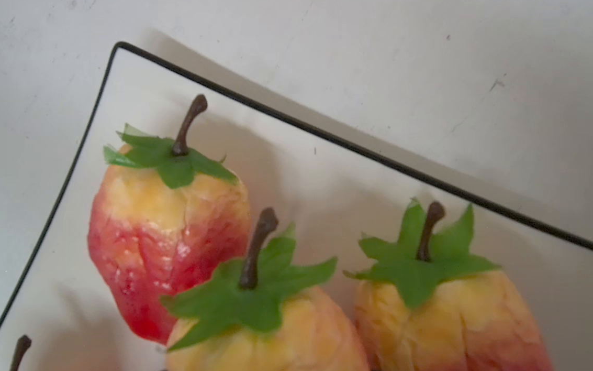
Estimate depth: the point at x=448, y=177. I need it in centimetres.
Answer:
~15.6 centimetres
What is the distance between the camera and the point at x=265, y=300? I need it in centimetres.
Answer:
~8.0 centimetres
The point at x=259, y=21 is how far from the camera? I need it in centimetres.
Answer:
~17.3 centimetres
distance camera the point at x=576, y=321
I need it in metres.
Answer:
~0.127 metres
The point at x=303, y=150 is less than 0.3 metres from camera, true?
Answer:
yes
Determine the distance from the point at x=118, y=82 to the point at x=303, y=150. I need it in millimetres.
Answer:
~92 millimetres
